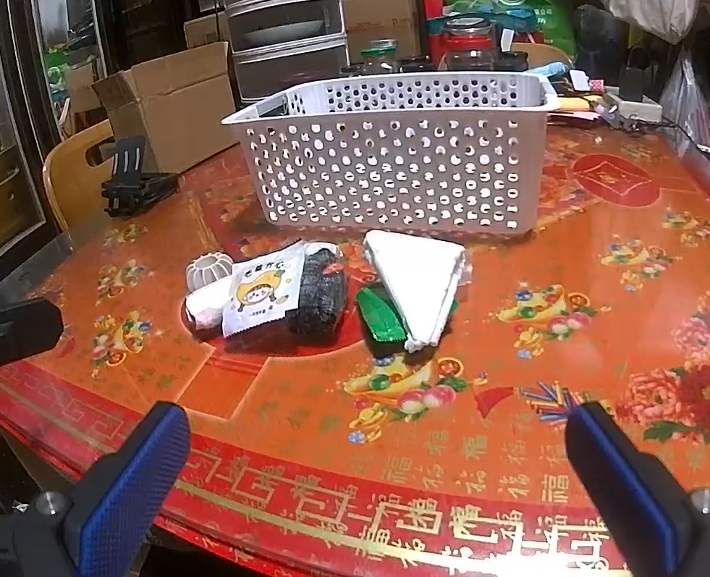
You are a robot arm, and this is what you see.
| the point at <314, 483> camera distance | 0.215 m |
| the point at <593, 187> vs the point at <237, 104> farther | the point at <237, 104> |
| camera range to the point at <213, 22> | 1.123 m |
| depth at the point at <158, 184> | 0.575 m |
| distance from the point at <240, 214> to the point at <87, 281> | 0.196 m |
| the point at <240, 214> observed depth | 0.504 m |
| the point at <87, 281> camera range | 0.428 m |
